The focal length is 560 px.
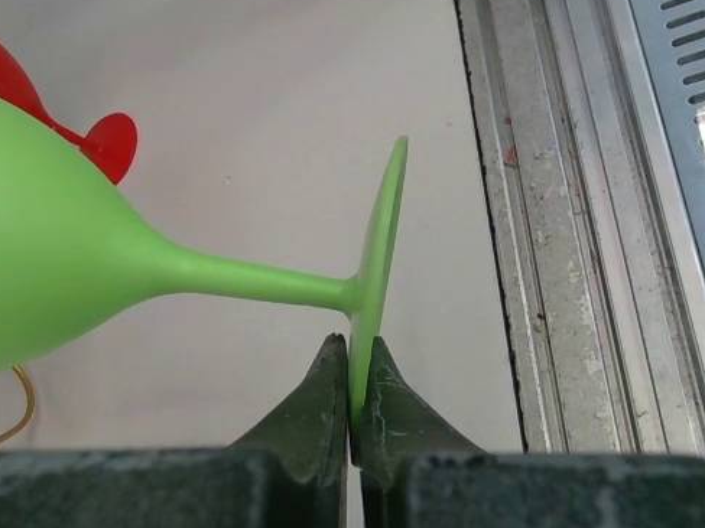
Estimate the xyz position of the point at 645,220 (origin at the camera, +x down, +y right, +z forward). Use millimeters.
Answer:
(-21, 138, 261)

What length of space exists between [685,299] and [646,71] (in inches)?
4.63

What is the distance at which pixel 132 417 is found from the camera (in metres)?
0.386

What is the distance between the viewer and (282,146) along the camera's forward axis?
0.386 metres

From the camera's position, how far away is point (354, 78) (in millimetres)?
371

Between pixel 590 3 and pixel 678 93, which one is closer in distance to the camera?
pixel 678 93

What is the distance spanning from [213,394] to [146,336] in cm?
7.8

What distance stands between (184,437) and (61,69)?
1.294ft

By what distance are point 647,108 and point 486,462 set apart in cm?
28.9

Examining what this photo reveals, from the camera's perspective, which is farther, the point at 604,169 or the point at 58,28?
the point at 58,28

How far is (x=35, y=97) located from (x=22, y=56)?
234 mm

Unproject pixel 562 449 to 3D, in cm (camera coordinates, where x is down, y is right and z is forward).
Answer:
(8.5, 9.6, 25.2)

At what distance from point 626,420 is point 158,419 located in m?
0.285

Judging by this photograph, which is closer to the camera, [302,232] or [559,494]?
[559,494]

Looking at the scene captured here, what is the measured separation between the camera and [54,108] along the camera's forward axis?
1.763 feet

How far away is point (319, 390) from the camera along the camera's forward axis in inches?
4.06

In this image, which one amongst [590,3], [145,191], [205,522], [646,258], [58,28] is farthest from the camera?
[58,28]

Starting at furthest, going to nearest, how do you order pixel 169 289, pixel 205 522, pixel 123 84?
pixel 123 84 → pixel 169 289 → pixel 205 522

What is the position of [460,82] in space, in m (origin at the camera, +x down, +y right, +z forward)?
(-0.106, 0.063, 0.331)

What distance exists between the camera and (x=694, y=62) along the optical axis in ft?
0.881

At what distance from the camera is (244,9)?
0.443 metres

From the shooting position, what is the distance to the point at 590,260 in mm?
269

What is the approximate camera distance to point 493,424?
271mm
